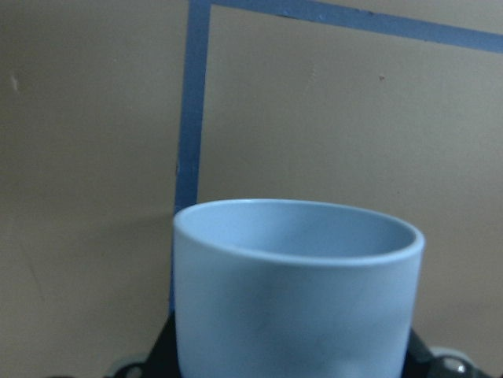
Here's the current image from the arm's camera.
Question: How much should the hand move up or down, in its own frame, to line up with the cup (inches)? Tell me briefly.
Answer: Just 1.5in up.

